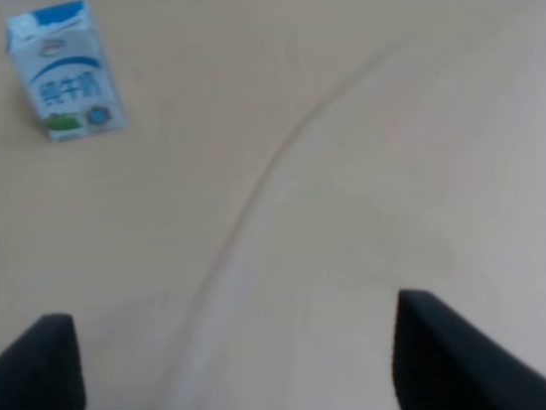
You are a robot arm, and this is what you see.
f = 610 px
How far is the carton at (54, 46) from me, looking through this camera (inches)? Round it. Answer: 18 in
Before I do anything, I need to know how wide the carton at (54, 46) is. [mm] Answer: 66 mm
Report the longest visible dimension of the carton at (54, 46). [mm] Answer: 107 mm
